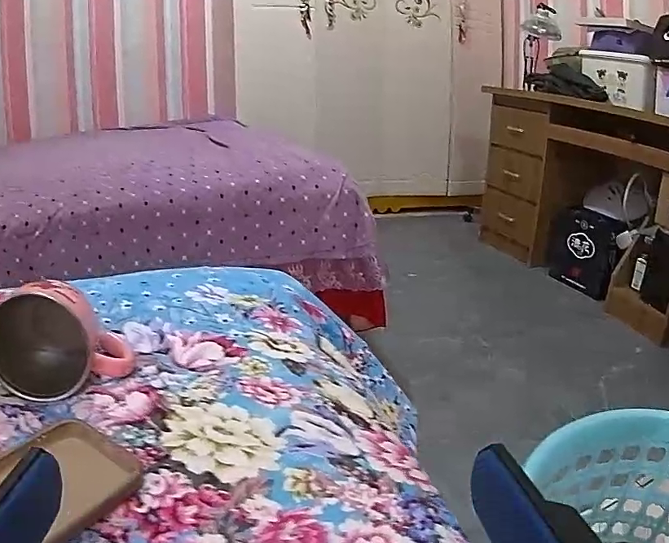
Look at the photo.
What's the distance to pixel column 184, row 449 from the camera position?
A) 0.13 m B) 0.25 m C) 0.06 m
B)
Which has more distance from the camera: pixel column 583, row 288 or pixel column 116, row 444?
A) pixel column 583, row 288 B) pixel column 116, row 444
A)
Is the distance from the camera to pixel column 163, row 135 smaller than the distance from the camera to pixel column 273, row 17?
A) Yes B) No
A)
Is pixel column 508, row 19 more distant from the camera than 2 m?
A) No B) Yes
B)
I'd like to know the distance between pixel column 583, row 288 and pixel column 163, row 135.
A) 3.77 m B) 1.75 m
B)
